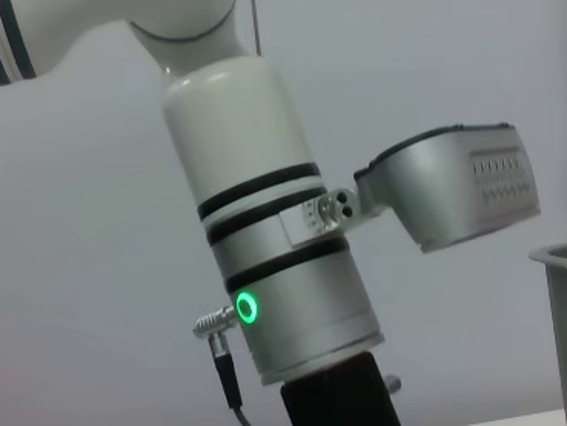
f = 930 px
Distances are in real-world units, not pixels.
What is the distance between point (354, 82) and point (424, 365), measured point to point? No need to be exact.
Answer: Roughly 28 cm
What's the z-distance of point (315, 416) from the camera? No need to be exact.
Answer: Roughly 43 cm
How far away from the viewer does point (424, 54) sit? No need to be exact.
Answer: Roughly 88 cm
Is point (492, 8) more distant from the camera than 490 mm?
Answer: Yes
